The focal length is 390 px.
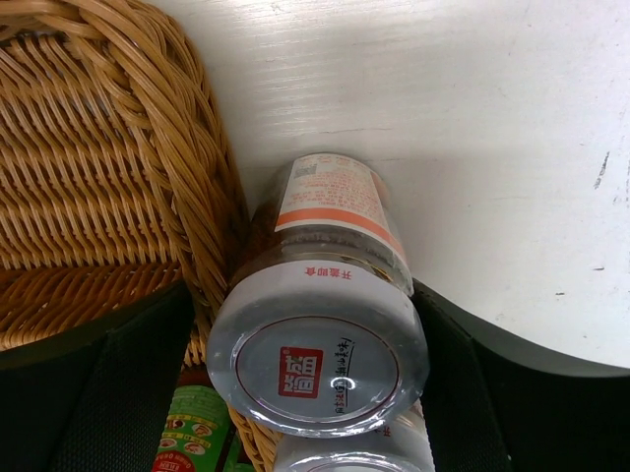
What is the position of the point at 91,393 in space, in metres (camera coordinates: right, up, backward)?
(-0.046, -0.031, -0.078)

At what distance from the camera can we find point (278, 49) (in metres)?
0.147

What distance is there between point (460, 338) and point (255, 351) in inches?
1.96

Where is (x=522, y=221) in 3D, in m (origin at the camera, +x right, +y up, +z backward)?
(0.098, 0.010, -0.181)

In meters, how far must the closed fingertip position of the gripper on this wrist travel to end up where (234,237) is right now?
0.031

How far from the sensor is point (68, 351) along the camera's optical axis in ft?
0.246

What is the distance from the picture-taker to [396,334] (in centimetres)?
9.3

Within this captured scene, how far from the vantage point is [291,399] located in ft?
0.351

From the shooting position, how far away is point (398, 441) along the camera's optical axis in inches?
5.03

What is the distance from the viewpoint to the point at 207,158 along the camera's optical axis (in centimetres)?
13.4

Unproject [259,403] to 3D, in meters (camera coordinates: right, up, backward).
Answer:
(-0.016, -0.046, -0.108)

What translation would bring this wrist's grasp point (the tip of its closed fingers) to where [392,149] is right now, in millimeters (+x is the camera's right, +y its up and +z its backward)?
(39, 56, -17)

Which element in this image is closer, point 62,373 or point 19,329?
point 62,373

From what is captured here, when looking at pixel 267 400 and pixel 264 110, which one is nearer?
pixel 267 400

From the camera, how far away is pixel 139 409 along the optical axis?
99mm

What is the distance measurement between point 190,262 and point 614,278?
20.7 centimetres

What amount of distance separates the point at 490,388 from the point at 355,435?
0.220 ft

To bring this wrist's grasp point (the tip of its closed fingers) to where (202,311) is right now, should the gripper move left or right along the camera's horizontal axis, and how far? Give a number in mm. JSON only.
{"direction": "left", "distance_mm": 35}

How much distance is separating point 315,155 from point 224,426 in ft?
0.503

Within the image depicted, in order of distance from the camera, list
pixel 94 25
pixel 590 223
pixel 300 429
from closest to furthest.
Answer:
1. pixel 94 25
2. pixel 300 429
3. pixel 590 223

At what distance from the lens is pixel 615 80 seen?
14.7cm

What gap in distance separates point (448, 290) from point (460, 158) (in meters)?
0.074

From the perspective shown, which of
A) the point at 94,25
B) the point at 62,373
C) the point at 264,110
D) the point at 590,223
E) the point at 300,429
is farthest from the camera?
the point at 590,223

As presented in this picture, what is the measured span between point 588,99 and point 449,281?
0.329 ft

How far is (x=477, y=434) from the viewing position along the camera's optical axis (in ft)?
0.259

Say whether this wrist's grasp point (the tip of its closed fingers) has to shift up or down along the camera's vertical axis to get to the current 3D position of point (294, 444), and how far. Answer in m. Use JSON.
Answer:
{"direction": "down", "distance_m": 0.054}

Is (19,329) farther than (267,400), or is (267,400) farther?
(19,329)
